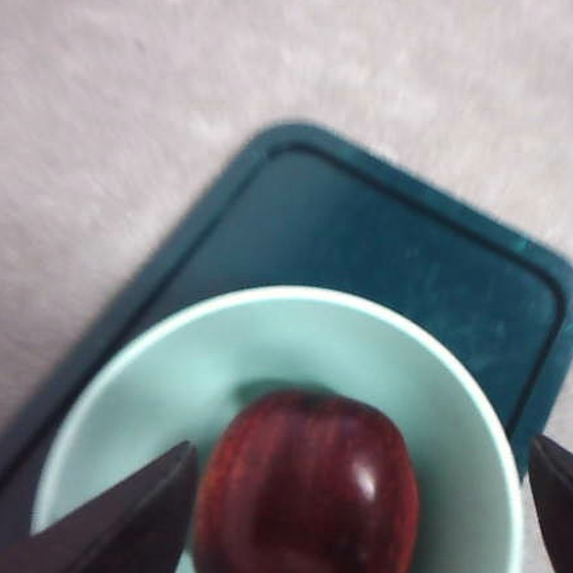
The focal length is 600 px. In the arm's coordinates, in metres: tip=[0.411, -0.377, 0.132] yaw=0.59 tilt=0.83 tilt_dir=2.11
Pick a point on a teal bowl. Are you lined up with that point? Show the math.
Teal bowl: at (461, 430)
Going straight down, the gripper lands at: (360, 495)
Error right in the image ≈ 0.032 m
Error up in the image ≈ 0.021 m
Image right, in the arm's axes = (cos(yaw), sin(yaw)) = (cos(0.59), sin(0.59)) = (0.831, 0.556)
Image up, in the arm's axes = (-sin(yaw), cos(yaw)) = (-0.556, 0.831)
Move = error right × image right + error up × image up = 0.032 × (0.831, 0.556) + 0.021 × (-0.556, 0.831) = (0.015, 0.035) m
Goal = tip + move = (0.411, -0.377) + (0.015, 0.035) = (0.426, -0.342) m
Distance to move = √(0.015² + 0.035²) = 0.038 m
Lined up (within 0.02 m)? 0.038 ≥ 0.02, so no
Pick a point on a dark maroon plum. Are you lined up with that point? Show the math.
Dark maroon plum: at (306, 505)
Going straight down, the gripper lands at: (360, 495)
Error right in the image ≈ -0.014 m
Error up in the image ≈ -0.004 m
Image right, in the arm's axes = (cos(yaw), sin(yaw)) = (cos(0.59), sin(0.59)) = (0.831, 0.556)
Image up, in the arm's axes = (-sin(yaw), cos(yaw)) = (-0.556, 0.831)
Move = error right × image right + error up × image up = -0.014 × (0.831, 0.556) + (-0.004) × (-0.556, 0.831) = (-0.009, -0.011) m
Goal = tip + move = (0.411, -0.377) + (-0.009, -0.011) = (0.402, -0.388) m
Distance to move = √((-0.009)² + (-0.011)²) = 0.014 m
Lined up (within 0.02 m)? 0.014 < 0.02, so yes
